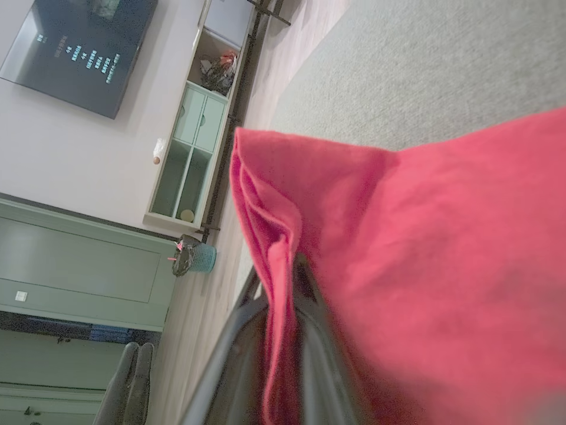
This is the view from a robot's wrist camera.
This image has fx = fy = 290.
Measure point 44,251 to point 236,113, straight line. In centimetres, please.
About 194.5 cm, straight-line.
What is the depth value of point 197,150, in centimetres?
210.9 cm or so.
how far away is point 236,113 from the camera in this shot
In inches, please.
I'd say 104.4 in.
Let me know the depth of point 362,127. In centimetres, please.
Close to 23.0 cm.
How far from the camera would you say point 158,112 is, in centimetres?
Roughly 234.2 cm from the viewpoint.
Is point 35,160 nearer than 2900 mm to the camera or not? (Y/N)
Y
